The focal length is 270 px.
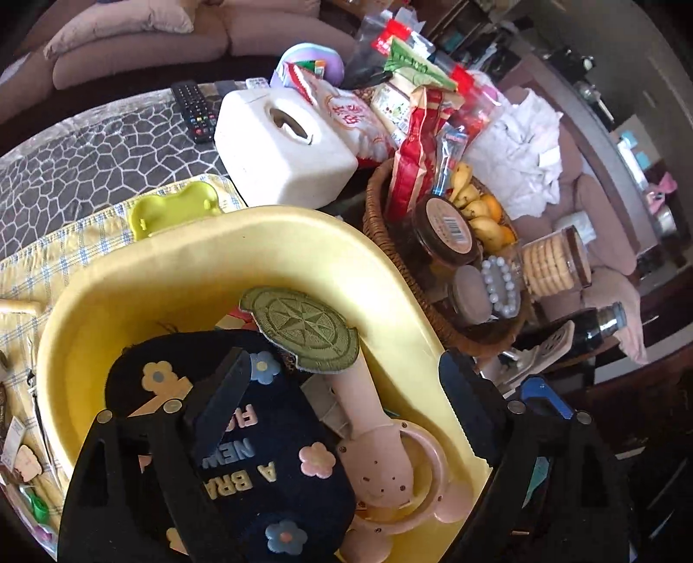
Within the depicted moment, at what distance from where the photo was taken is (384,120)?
466 millimetres

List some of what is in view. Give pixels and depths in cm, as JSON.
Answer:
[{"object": "dark flower-patterned pouch", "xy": [243, 438], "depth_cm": 11.4}]

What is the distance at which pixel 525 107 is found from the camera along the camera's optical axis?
90.6 centimetres

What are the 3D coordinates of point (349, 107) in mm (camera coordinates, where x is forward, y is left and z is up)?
(393, -9, 296)

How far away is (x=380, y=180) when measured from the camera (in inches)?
13.48

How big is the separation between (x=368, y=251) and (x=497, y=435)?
0.121 m

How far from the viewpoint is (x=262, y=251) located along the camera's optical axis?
0.150m

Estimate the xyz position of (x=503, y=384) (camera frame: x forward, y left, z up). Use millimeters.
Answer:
(360, -261, -172)

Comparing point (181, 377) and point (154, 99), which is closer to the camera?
point (181, 377)

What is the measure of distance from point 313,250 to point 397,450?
14.0cm

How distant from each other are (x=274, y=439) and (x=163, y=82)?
944mm

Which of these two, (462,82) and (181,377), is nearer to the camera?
(181,377)

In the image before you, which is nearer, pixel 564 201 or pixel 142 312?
pixel 142 312

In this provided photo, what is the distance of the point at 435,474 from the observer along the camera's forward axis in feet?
0.455

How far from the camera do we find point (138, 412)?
0.088 m

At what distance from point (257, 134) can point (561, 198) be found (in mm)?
1470

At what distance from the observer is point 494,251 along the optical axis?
408mm

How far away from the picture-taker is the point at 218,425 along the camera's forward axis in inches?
2.93
